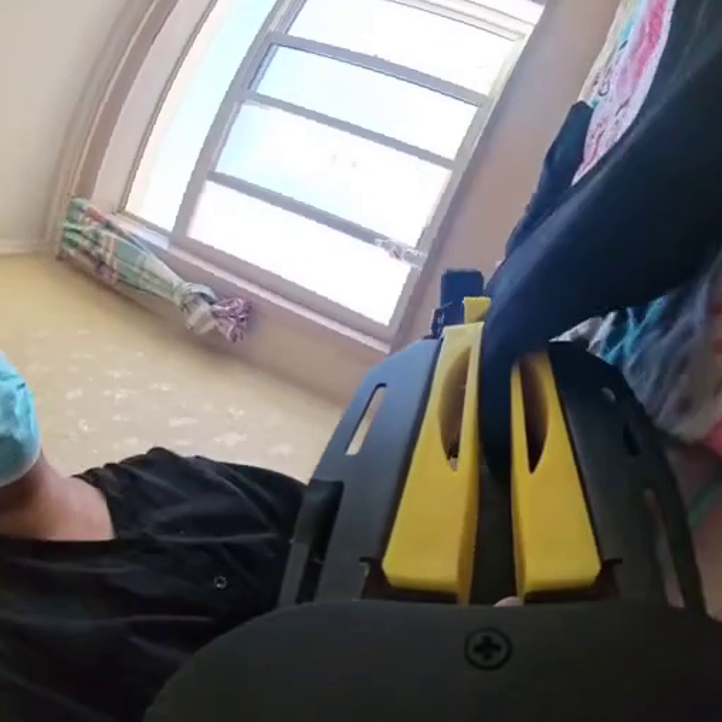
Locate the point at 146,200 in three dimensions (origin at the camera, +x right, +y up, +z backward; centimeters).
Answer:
(-135.0, 91.3, -220.1)

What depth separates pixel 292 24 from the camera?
1764mm

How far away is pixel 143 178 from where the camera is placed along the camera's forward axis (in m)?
2.167

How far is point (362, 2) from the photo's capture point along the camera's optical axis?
1634 mm

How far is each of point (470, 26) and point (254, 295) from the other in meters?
1.703

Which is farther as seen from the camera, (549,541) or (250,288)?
(250,288)

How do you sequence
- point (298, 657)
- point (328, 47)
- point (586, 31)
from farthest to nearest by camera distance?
point (328, 47)
point (586, 31)
point (298, 657)

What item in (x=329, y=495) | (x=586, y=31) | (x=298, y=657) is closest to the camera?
(x=298, y=657)

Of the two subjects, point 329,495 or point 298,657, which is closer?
point 298,657

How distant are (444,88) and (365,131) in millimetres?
432

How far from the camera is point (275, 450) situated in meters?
1.373

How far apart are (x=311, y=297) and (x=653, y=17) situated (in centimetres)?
175.8

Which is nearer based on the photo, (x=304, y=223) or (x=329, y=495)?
(x=329, y=495)

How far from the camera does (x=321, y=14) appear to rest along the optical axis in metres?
1.709

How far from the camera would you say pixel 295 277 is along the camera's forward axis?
2.014 meters

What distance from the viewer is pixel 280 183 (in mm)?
1935

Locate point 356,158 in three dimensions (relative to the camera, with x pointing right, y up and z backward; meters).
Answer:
(-0.065, 0.967, -1.801)

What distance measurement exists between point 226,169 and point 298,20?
915mm

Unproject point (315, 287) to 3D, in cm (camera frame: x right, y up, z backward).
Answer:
(-23.5, 36.0, -199.4)

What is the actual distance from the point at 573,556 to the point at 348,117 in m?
2.107

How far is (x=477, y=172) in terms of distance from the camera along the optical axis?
4.882ft

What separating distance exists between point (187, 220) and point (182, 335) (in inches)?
25.90

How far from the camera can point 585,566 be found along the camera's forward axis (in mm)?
53
